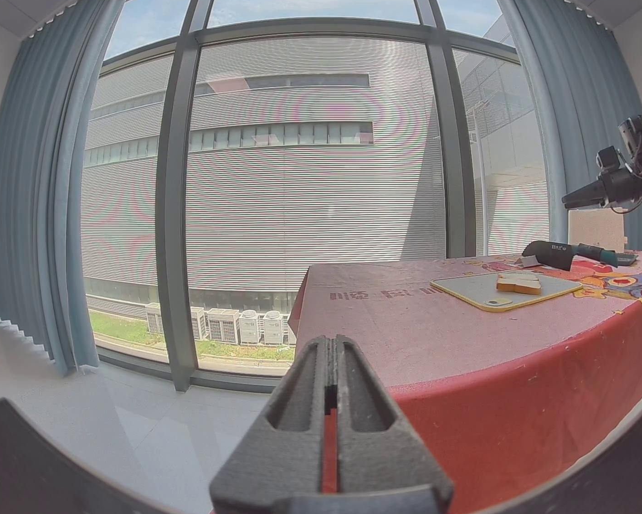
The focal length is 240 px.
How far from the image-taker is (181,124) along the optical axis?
100.8cm

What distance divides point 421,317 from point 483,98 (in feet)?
4.770

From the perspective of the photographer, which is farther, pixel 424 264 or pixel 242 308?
pixel 242 308

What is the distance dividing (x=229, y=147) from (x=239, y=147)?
5.7 cm

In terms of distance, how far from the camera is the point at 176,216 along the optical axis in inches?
42.54

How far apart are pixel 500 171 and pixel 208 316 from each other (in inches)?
71.59

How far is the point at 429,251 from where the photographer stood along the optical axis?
118.9 centimetres

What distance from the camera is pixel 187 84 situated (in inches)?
38.80

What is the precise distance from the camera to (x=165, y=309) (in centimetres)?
106.4

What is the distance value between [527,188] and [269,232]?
1.495m

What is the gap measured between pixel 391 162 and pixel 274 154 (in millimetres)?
596

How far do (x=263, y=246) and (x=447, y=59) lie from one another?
4.553ft

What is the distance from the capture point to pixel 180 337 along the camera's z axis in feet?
3.754

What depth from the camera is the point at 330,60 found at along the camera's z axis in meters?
1.020

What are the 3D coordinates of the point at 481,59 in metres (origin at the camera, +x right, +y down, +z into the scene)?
(1.012, -1.177, 0.969)

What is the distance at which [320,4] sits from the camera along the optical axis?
92.8cm

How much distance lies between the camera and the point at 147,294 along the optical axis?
1.193 meters

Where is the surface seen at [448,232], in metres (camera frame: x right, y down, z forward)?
(0.666, -0.111, 1.151)

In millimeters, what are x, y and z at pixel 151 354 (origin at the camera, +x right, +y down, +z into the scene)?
(-1035, 639, 1260)

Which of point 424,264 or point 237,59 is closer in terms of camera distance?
point 424,264
